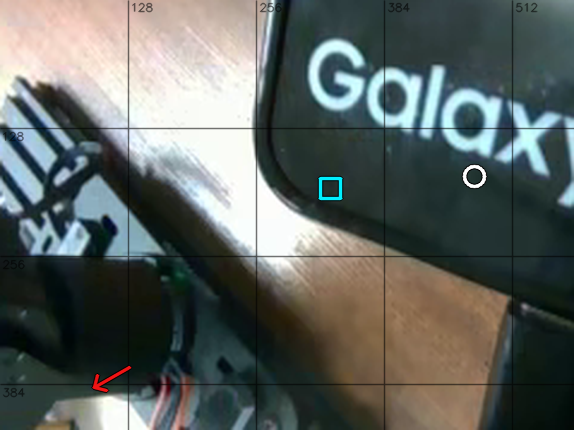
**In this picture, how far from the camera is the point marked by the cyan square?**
3.0 inches.

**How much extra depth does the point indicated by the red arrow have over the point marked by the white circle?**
11.3 inches.

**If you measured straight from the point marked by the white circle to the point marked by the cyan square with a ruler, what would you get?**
0.6 inches.

